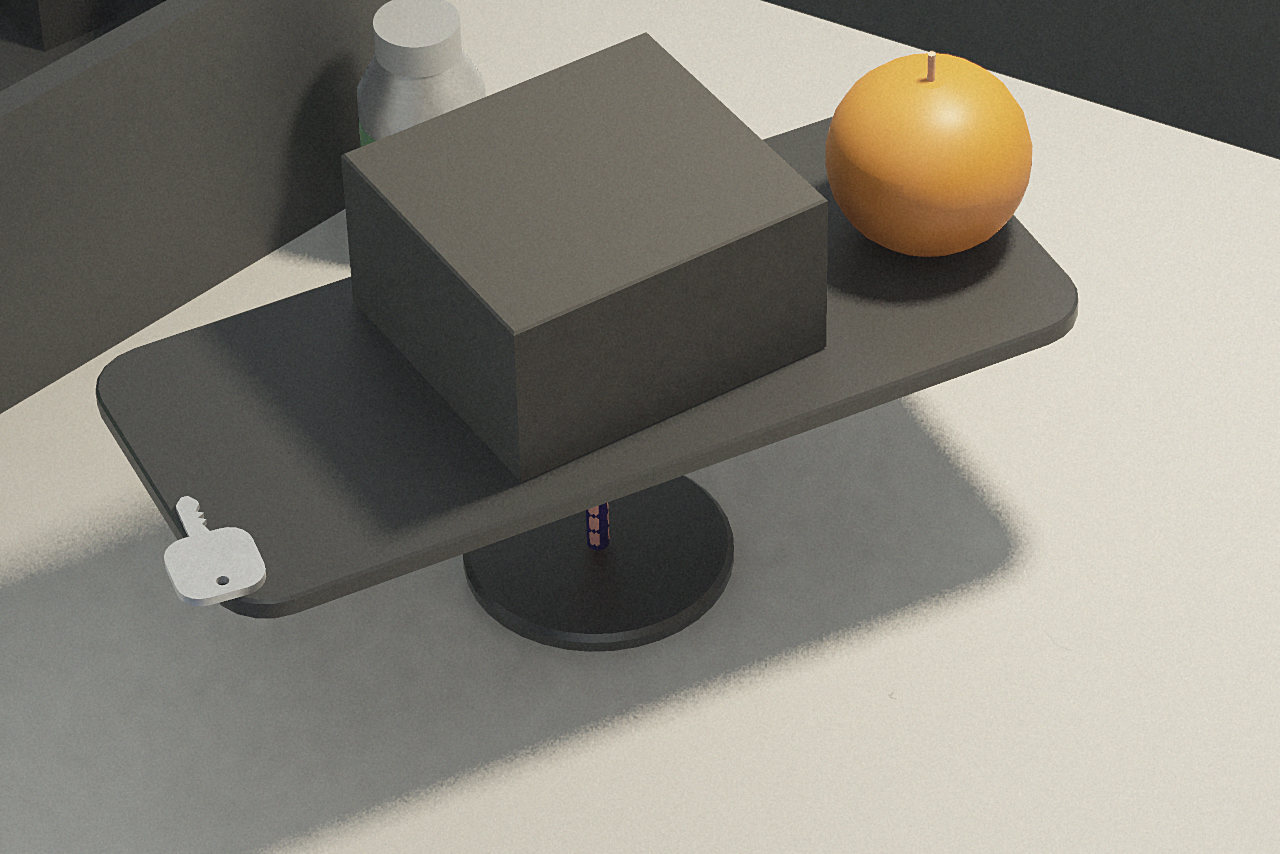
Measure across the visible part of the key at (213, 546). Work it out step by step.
Real size ~ 2.6 cm
Endpoints: (164, 560), (249, 536)
Size in pixels = sqrt((249 - 164)**2 + (560 - 536)**2) = 88 px
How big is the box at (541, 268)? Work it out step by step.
Real size ~ 13.8 cm
Endpoints: (388, 337), (785, 161)
Size in pixels = sqrt((785 - 388)**2 + (337 - 161)**2) = 434 px
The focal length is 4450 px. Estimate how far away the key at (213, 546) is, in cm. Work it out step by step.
Depth = focal length * real size / size in pixels = 4450 * 2.6 / 88 = 131.5 cm
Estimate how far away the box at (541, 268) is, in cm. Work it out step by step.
Depth = focal length * real size / size in pixels = 4450 * 13.8 / 434 = 141.5 cm
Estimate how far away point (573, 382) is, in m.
1.34
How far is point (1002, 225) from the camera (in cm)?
142.0
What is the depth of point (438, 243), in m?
1.35
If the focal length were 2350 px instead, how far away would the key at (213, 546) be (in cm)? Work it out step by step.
Depth = focal length * real size / size in pixels = 2350 * 2.6 / 88 = 69.4 cm
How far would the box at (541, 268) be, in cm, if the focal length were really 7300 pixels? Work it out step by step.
Depth = focal length * real size / size in pixels = 7300 * 13.8 / 434 = 232.1 cm
